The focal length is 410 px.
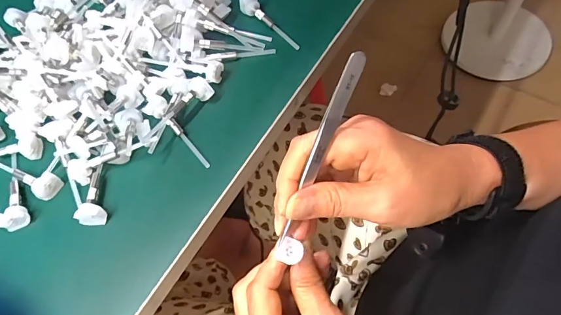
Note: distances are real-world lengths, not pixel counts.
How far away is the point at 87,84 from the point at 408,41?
1.11 m

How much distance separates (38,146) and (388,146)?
10.22 inches

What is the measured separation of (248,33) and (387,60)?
38.77 inches

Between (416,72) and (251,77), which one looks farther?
(416,72)

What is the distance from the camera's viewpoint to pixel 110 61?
0.33m

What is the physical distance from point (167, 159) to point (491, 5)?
114.6cm

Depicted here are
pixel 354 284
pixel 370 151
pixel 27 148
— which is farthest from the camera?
pixel 354 284

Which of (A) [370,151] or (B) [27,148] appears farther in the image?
(B) [27,148]

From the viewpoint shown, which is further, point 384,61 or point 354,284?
point 384,61

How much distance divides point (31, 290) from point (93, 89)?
0.496 ft

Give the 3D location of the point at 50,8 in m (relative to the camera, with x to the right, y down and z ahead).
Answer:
(-0.212, -0.137, 0.377)

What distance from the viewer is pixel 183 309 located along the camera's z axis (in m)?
0.52

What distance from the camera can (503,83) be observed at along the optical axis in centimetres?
110.1

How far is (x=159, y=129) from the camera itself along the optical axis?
294 mm

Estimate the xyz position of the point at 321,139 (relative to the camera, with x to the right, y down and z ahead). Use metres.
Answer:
(0.024, -0.010, 0.237)

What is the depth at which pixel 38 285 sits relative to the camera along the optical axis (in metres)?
0.27

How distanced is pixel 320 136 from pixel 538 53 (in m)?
1.18

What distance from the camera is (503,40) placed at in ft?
3.74

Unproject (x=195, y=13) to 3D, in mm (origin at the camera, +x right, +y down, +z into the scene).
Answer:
(-69, -117, 331)

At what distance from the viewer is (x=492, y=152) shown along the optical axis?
0.908 ft

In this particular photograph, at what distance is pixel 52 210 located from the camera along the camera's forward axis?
0.29 meters

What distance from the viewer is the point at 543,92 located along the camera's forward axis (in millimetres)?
1104

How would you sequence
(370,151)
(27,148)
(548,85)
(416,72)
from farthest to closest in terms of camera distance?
(416,72) → (548,85) → (27,148) → (370,151)
